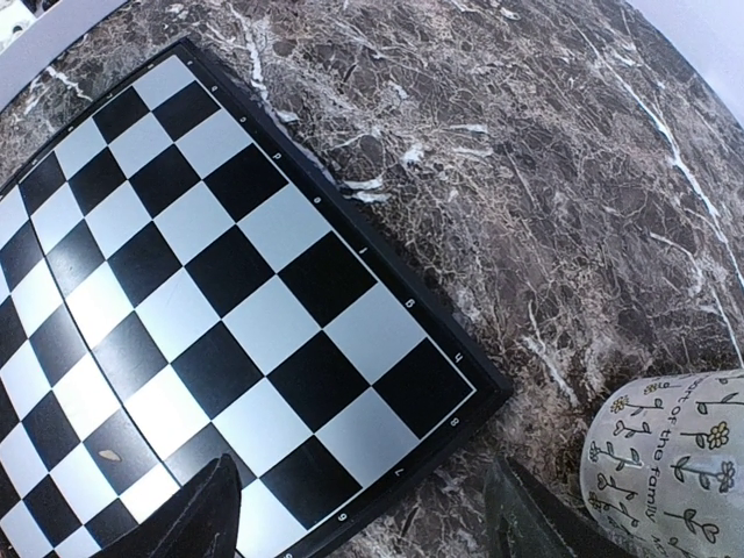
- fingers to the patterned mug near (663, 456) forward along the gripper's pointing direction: 1.0 centimeters
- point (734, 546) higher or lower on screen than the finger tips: lower
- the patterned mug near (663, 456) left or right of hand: right
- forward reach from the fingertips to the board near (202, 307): 8.3 centimeters
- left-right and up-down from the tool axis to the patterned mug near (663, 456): right 11.5 centimeters, down 2.2 centimeters
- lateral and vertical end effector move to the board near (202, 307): left 7.1 centimeters, up 0.4 centimeters
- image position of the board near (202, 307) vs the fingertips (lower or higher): higher
